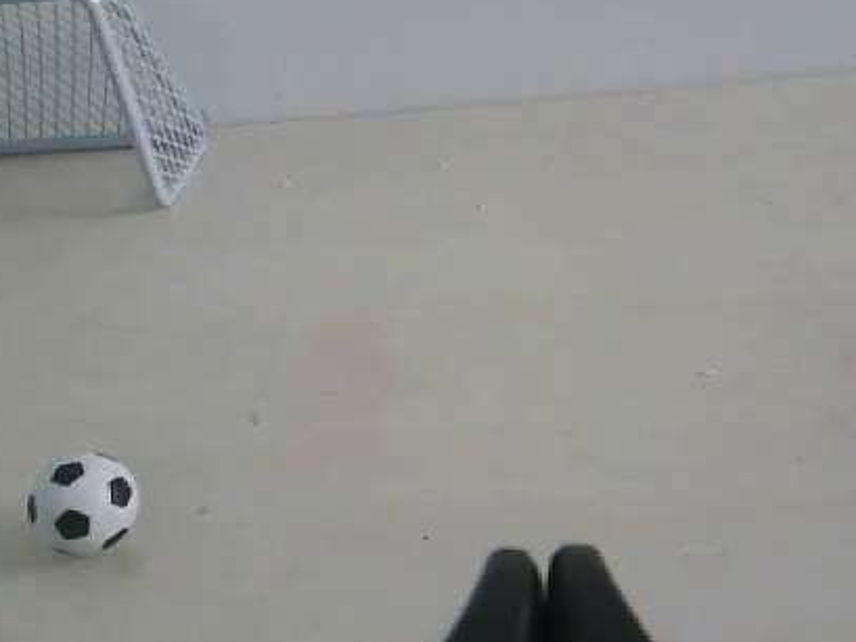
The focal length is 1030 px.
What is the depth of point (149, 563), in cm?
36.7
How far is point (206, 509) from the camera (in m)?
0.388
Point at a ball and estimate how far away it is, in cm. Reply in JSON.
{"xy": [80, 502], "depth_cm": 35.2}
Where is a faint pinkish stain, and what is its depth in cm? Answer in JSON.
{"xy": [350, 358], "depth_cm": 45.8}
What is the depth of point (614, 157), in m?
0.601
